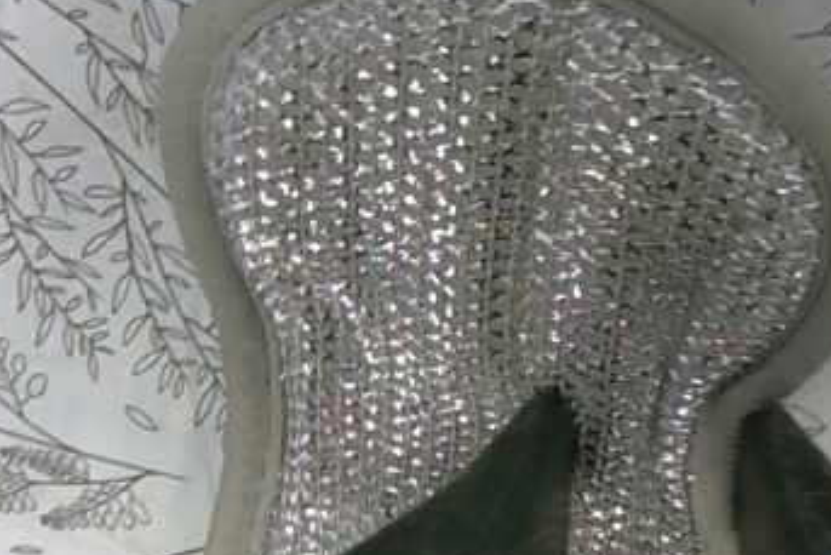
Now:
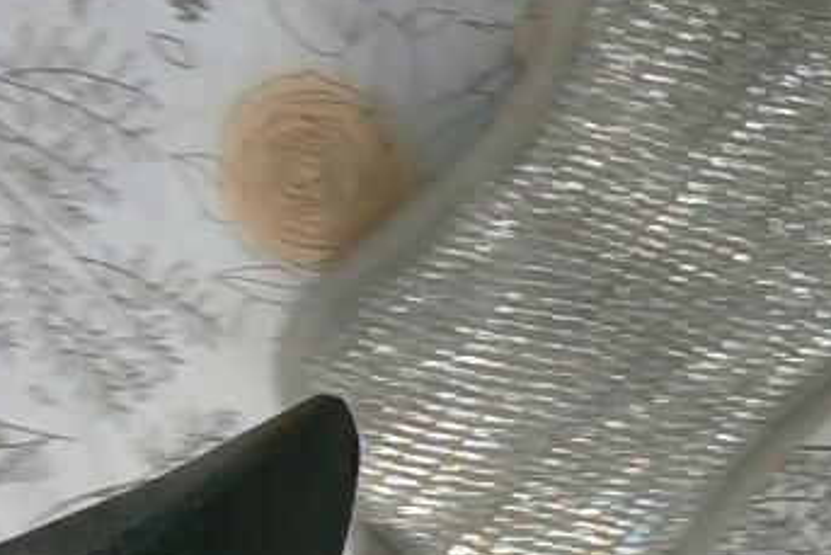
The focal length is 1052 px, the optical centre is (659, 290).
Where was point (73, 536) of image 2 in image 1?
on the gripper
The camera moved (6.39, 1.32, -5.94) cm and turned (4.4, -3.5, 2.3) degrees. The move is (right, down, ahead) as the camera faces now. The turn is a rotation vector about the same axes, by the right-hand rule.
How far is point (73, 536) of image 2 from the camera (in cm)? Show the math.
Match in image 1: it moves with the camera, so can't triangulate
Estimated depth ≈ 9.3 cm
